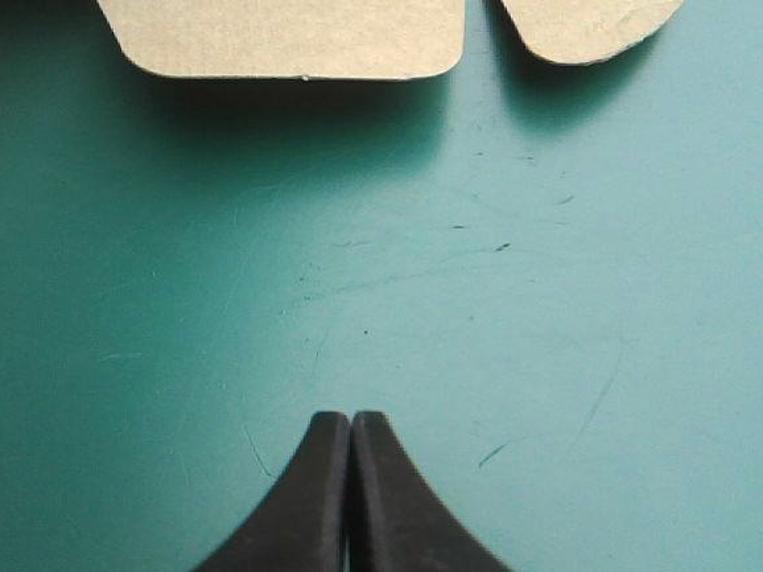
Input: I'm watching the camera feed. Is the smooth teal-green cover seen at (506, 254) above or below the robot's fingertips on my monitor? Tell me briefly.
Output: In the image, the smooth teal-green cover seen at (506, 254) is above the robot's fingertips.
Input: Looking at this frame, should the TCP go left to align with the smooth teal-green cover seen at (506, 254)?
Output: no
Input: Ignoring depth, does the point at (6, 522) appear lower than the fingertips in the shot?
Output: Yes.
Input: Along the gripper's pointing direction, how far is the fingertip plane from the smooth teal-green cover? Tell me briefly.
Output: Close to 0.14 metres.
